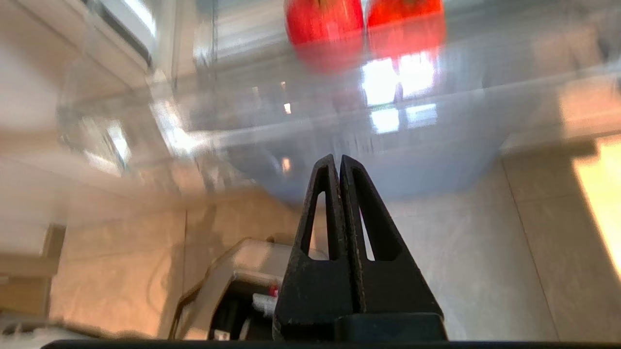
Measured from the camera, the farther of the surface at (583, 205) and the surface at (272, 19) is the surface at (583, 205).
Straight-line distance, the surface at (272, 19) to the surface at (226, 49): 7.7 centimetres.
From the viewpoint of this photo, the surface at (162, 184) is 101.8 centimetres away.
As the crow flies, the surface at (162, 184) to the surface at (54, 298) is 87.6 centimetres.
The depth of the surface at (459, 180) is 96.3 centimetres.
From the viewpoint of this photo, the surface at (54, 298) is 136.1 centimetres away.
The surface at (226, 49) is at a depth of 44.4 centimetres.
